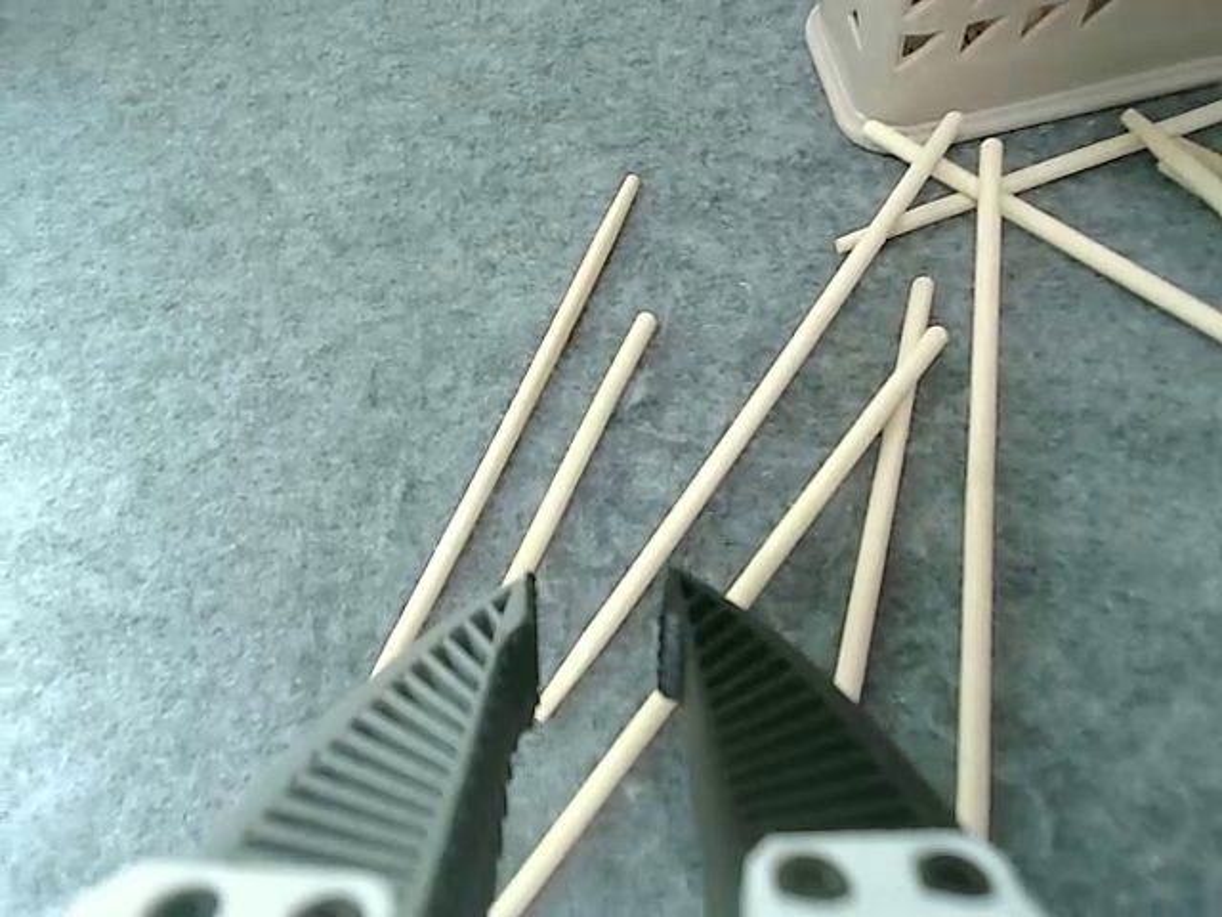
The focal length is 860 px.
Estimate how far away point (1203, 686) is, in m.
0.177
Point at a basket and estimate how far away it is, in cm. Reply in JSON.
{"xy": [902, 62], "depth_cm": 22.4}
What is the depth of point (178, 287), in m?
0.277
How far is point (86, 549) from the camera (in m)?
0.237
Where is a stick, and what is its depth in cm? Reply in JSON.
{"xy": [663, 539], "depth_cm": 20.6}
